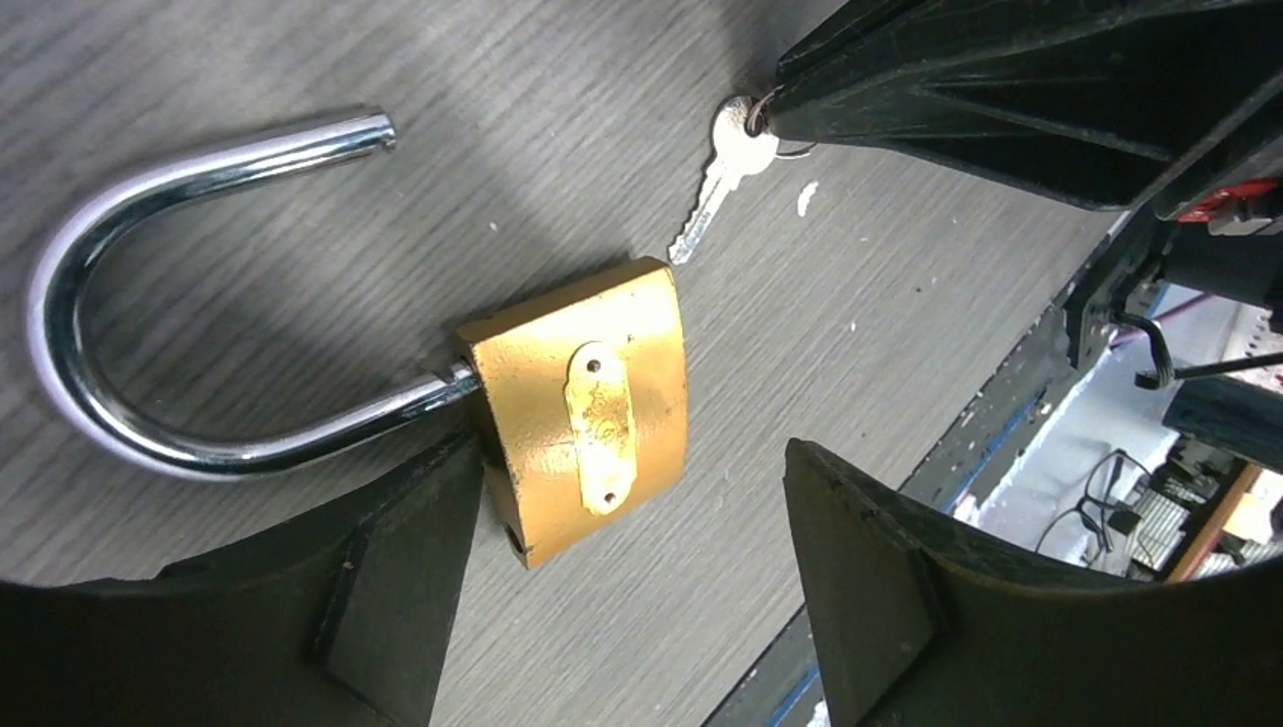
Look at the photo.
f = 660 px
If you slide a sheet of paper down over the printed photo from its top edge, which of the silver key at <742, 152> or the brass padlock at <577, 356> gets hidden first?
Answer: The silver key.
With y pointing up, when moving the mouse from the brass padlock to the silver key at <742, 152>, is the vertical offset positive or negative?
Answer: Positive.
